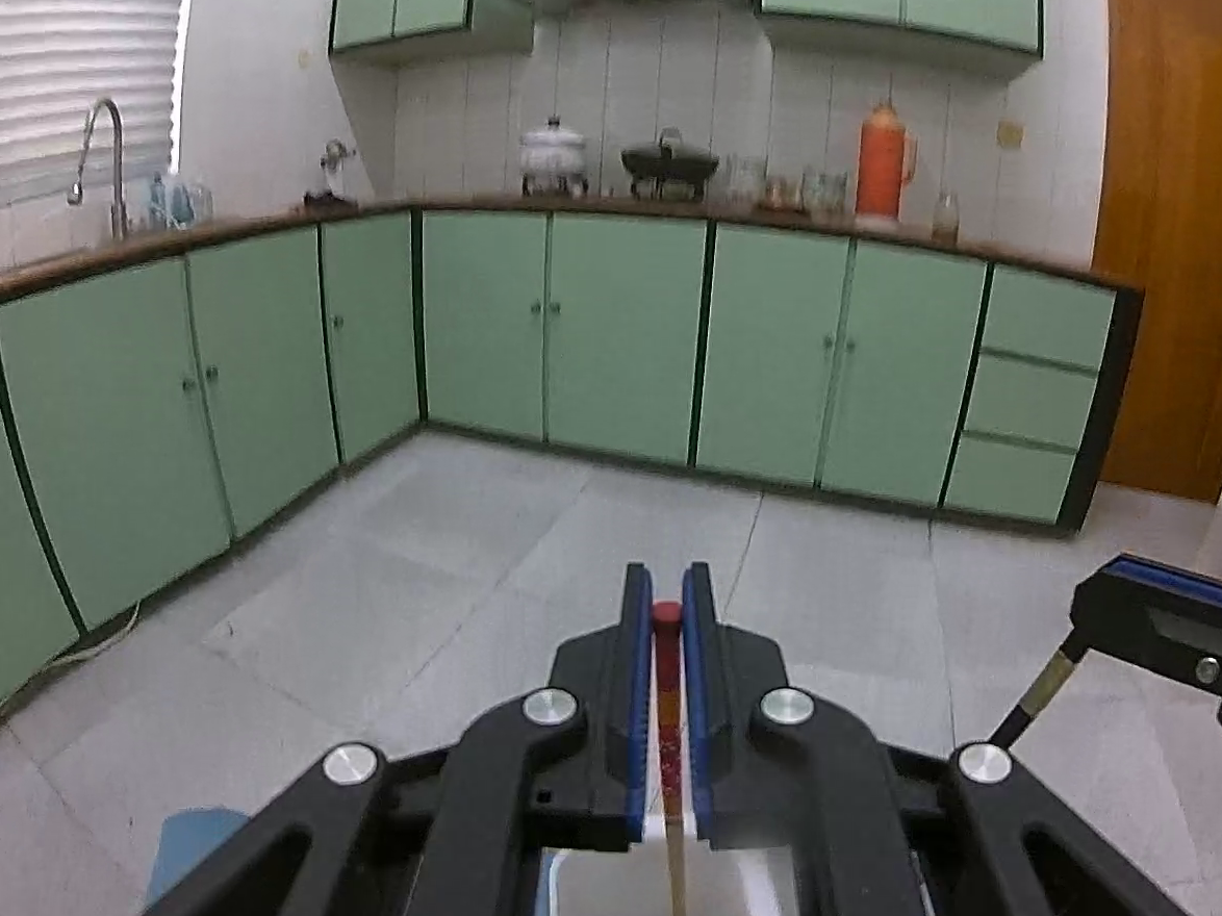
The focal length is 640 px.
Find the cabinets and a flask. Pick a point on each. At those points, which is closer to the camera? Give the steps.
Cabinets: at (620, 341), depth ≈ 178.2 cm
Flask: at (886, 159), depth ≈ 147.4 cm
Comparison: 147.4 < 178.2
Closer: flask
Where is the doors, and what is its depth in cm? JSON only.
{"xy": [1193, 227], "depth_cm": 162.3}
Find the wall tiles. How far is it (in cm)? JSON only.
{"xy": [745, 92], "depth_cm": 193.4}
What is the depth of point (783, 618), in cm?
131.1
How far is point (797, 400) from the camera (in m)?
1.699
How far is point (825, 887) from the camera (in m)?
0.047
